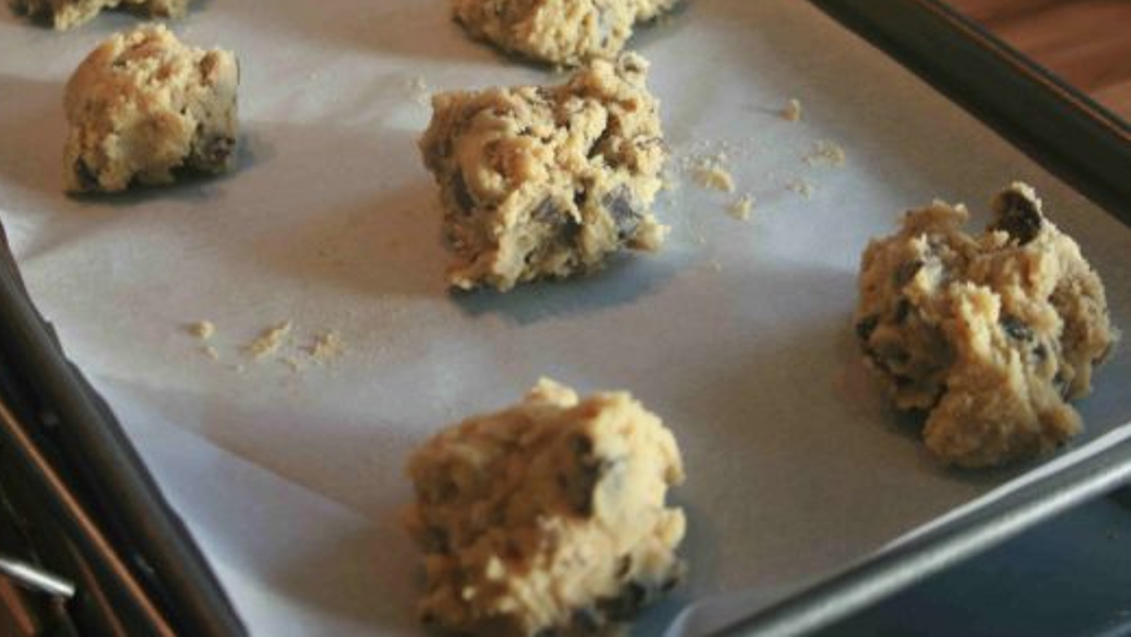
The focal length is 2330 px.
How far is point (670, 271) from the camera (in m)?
0.559
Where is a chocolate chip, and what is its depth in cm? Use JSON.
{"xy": [585, 476], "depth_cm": 44.6}
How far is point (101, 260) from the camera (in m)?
0.564
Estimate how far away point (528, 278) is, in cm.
55.4
